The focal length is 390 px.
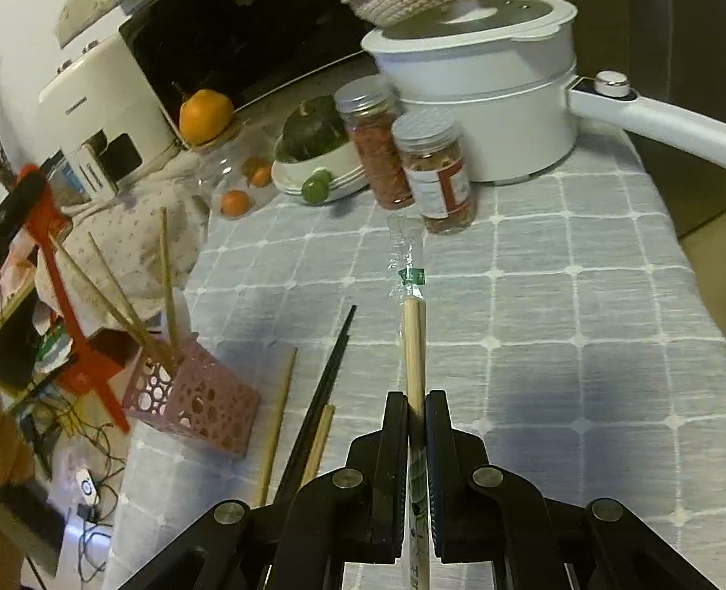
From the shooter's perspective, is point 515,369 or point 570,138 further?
point 570,138

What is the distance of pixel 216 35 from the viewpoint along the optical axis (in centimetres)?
44.3

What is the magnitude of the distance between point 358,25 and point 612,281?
50.4 centimetres

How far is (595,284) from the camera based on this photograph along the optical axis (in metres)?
0.283

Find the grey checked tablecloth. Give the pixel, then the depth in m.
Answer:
(572, 316), 0.277 m

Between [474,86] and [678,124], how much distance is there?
0.191 m

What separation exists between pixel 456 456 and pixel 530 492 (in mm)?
20

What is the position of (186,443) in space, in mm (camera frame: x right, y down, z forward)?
(-186, 148, 345)

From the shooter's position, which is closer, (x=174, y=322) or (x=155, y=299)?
(x=174, y=322)

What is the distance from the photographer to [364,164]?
0.400m

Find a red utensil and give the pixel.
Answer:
(76, 328)

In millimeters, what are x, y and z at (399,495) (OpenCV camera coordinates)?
(6, 41, 71)

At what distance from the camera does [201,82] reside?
48.9 centimetres

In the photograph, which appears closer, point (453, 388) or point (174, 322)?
point (174, 322)

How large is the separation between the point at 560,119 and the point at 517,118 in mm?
57

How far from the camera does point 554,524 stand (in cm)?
5.7

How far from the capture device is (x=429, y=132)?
30.1 cm

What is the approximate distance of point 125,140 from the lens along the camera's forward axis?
0.559 m

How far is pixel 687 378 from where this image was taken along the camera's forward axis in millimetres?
204
